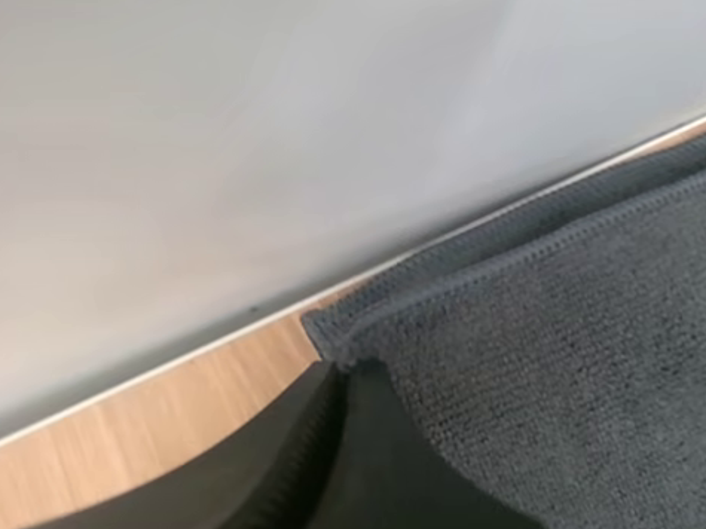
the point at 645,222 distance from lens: 6.1 inches
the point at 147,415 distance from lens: 6.0 inches
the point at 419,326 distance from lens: 5.9 inches
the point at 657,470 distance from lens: 5.6 inches
